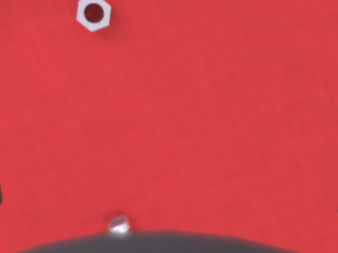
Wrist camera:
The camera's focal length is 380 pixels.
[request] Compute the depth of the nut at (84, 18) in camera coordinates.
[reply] Approx. 22.5 centimetres
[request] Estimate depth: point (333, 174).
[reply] Approx. 27.6 centimetres
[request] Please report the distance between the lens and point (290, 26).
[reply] Approx. 24.2 centimetres
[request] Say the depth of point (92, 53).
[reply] Approx. 24.2 centimetres
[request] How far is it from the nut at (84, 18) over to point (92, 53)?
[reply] Approx. 2.4 centimetres
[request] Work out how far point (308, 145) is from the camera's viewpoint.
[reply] Approx. 26.9 centimetres
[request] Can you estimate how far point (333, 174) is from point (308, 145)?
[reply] Approx. 2.9 centimetres
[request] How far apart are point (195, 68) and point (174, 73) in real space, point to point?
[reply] Approx. 1.4 centimetres
